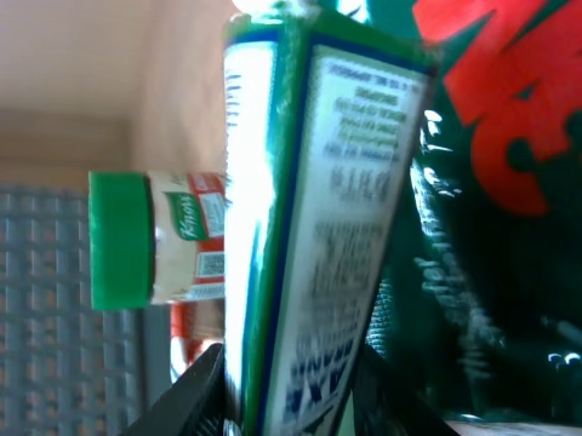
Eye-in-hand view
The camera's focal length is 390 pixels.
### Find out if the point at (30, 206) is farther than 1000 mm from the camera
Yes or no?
No.

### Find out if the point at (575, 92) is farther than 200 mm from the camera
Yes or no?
No.

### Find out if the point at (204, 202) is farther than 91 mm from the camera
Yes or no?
Yes.

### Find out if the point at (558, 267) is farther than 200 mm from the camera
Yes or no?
No.

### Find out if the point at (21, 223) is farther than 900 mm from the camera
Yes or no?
No.

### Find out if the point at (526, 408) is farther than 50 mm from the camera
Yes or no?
Yes.

